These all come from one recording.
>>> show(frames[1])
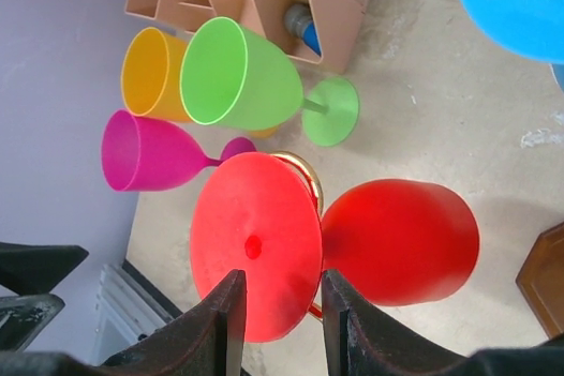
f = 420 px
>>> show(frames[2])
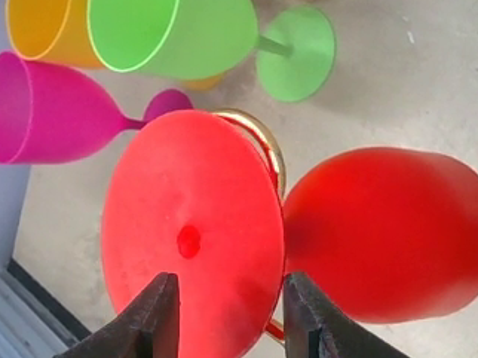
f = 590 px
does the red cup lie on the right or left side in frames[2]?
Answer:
right
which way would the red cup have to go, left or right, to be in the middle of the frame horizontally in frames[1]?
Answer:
left
